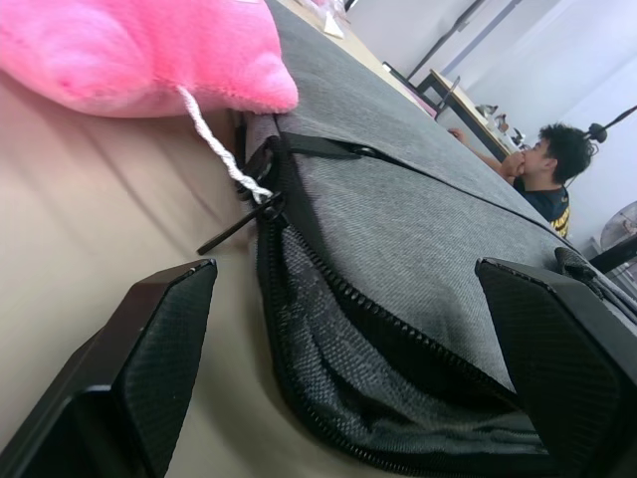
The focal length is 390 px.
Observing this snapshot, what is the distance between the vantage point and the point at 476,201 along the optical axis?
6.97 inches

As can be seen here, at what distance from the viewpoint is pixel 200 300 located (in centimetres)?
9.6

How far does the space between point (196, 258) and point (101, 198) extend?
1.24 inches

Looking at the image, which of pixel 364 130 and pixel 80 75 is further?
pixel 364 130

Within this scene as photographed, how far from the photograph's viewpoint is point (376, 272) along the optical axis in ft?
0.325

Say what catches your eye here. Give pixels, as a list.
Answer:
- person [543, 164]

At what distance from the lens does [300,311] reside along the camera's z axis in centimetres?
10.8

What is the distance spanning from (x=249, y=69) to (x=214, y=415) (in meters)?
0.107

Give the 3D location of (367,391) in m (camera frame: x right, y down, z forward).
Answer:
(0.013, 0.038, 0.097)

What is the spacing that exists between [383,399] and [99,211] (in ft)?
0.299

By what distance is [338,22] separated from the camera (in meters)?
0.658

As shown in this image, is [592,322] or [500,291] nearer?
[592,322]

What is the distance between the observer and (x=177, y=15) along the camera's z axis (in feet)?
0.374

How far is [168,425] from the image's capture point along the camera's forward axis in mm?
71

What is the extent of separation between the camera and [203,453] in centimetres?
8.3

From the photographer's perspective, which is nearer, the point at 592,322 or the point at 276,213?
the point at 592,322

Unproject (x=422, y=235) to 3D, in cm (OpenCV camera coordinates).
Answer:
(3.4, -0.1, 12.6)
